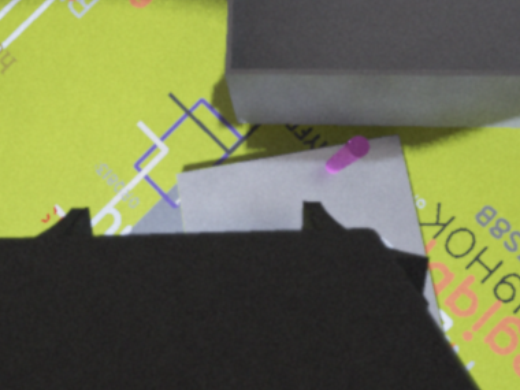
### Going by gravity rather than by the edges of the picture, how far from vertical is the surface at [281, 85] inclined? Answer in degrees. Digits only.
0

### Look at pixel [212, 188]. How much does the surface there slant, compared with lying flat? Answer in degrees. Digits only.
0

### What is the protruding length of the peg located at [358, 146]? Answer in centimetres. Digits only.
6

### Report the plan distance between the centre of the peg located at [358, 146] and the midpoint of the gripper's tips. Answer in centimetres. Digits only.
6

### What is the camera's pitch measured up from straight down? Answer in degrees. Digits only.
3

